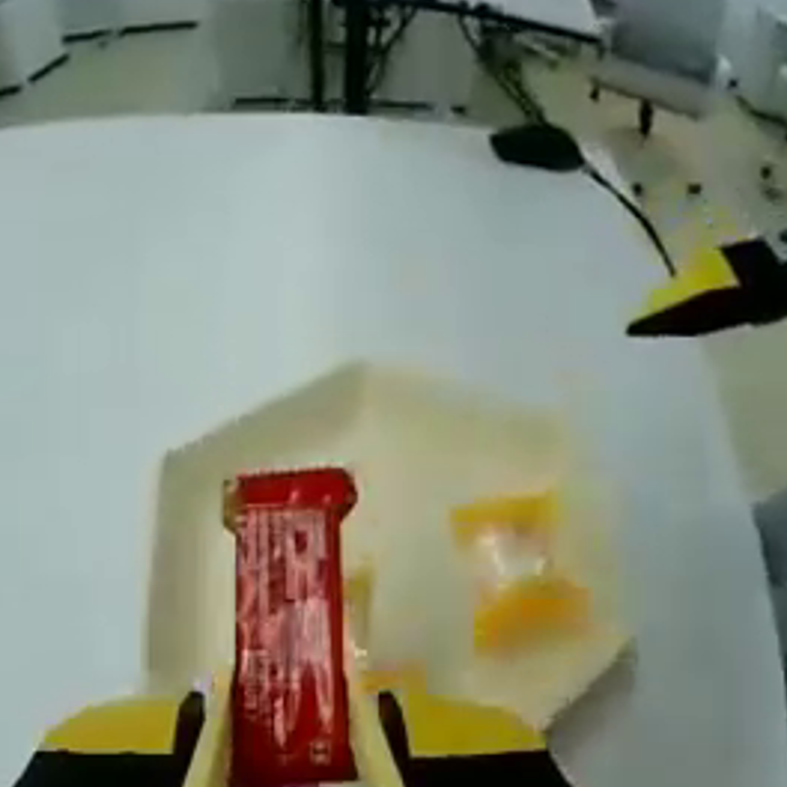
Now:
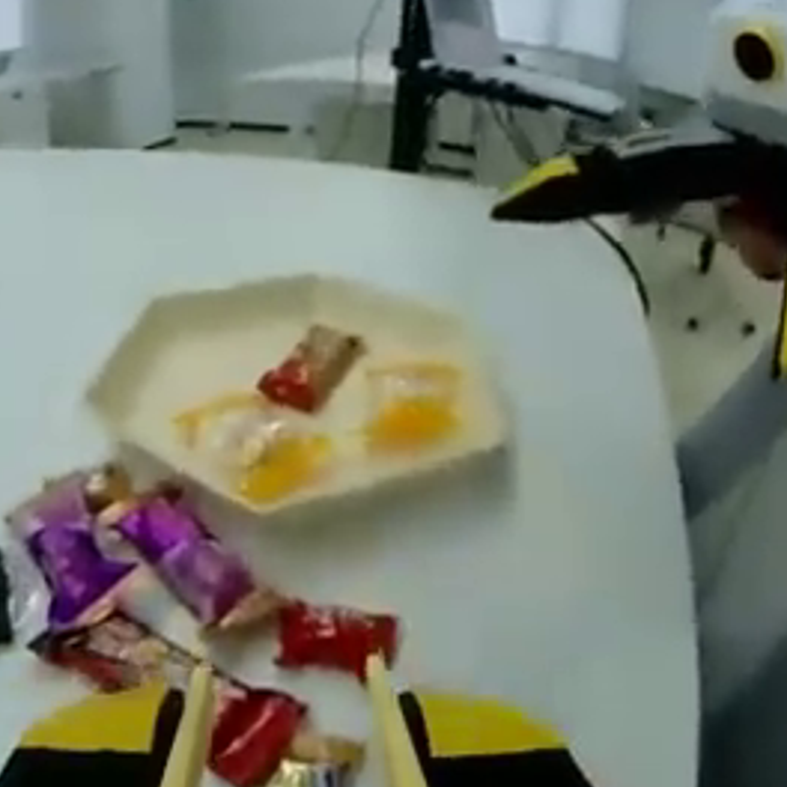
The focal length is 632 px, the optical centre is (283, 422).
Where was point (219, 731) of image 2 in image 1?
out of view
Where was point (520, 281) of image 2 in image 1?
[557, 290]
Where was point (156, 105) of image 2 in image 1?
[45, 30]
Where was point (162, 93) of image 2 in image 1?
[49, 17]
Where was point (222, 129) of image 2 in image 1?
[115, 37]
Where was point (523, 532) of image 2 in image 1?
[645, 701]
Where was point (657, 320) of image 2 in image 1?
hidden
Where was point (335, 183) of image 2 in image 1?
[299, 148]
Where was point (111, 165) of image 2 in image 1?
[25, 154]
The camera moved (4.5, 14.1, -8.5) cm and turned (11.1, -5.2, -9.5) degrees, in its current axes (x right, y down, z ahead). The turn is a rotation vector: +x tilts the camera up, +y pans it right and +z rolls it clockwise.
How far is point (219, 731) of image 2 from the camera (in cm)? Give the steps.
Same point in image 1: out of view, so can't triangulate
Estimated depth ≈ 18.1 cm
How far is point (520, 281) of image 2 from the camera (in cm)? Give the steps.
Same point in image 1: (557, 290)
Lens distortion: too large to triangulate
Estimated depth ≈ 49.6 cm
